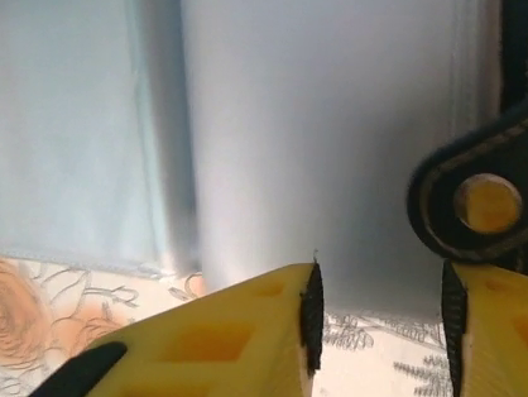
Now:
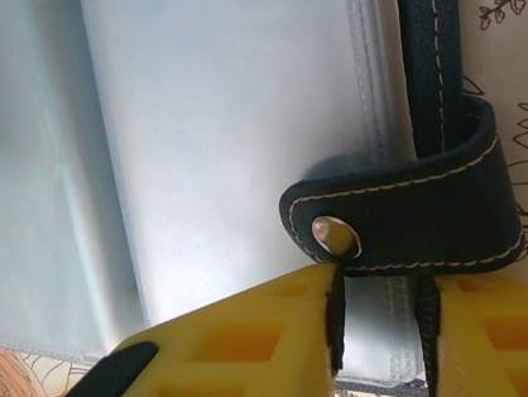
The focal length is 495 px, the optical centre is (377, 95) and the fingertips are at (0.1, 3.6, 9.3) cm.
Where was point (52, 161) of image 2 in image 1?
[131, 66]
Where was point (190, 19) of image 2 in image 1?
out of view
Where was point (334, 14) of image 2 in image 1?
out of view
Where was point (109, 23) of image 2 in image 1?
out of view
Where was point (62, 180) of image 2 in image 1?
[139, 86]
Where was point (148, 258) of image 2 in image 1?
[208, 177]
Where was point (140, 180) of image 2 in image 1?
[210, 91]
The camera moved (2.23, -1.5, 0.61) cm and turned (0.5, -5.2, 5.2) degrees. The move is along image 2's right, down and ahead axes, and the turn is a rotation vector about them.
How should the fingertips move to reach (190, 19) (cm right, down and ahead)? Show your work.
Match in image 1: out of view, so can't triangulate
Depth by eye ≈ 8.7 cm
Right of the camera = (x - centre x) * depth / focal length = (190 - 377) * 8.7 / 495 = -3.3 cm
Down from the camera = (y - centre y) * depth / focal length = (19 - 95) * 8.7 / 495 = -1.3 cm
From the fingertips = (right, down, depth) - fingertips = (-3.3, -1.3, 8.7) - (0.1, 3.6, 9.3) = (-3.4, -4.9, -0.6) cm
Between the fingers? no
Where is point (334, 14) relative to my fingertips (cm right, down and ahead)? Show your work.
Match in image 1: out of view, so can't triangulate
Depth by eye ≈ 7.8 cm
Right of the camera = (x - centre x) * depth / focal length = (334 - 377) * 7.8 / 495 = -0.7 cm
Down from the camera = (y - centre y) * depth / focal length = (14 - 95) * 7.8 / 495 = -1.3 cm
From the fingertips = (right, down, depth) - fingertips = (-0.7, -1.3, 7.8) - (0.1, 3.6, 9.3) = (-0.8, -4.9, -1.5) cm
Between the fingers? no
